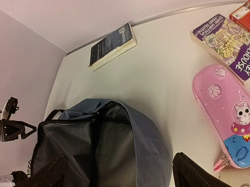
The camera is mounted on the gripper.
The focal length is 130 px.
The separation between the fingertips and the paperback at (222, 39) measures 34.8 centimetres.
